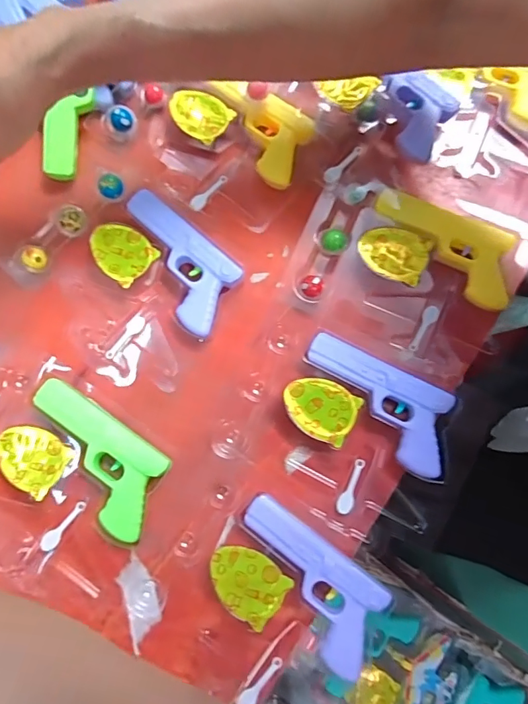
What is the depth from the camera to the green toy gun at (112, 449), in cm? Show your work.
Opposite edges: (41, 384), (162, 476)
Real size across the view ≈ 10.6 cm
Size in pixels = √((162 − 41)² + (476 − 384)²) = 152 px
Focal length ≈ 450 px
Distance from the camera = focal length × real size ÷ size in pixels = 450 × 10.6 ÷ 152 = 31.4 cm
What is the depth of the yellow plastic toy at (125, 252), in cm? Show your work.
Opposite edges: (95, 228), (144, 273)
Real size across the view ≈ 5.1 cm
Size in pixels = √((144 − 95)² + (273 − 228)²) = 67 px
Distance from the camera = focal length × real size ÷ size in pixels = 450 × 5.1 ÷ 67 = 34.3 cm
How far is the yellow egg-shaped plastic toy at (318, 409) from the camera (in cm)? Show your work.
Opposite edges: (283, 390), (354, 426)
Real size across the view ≈ 5.7 cm
Size in pixels = √((354 − 283)² + (426 − 390)²) = 80 px
Distance from the camera = focal length × real size ÷ size in pixels = 450 × 5.7 ÷ 80 = 32.1 cm
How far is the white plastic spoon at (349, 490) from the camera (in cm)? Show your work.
Opposite edges: (364, 460), (340, 515)
Real size across the view ≈ 4.2 cm
Size in pixels = √((364 − 340)² + (515 − 460)²) = 60 px
Distance from the camera = focal length × real size ÷ size in pixels = 450 × 4.2 ÷ 60 = 31.5 cm
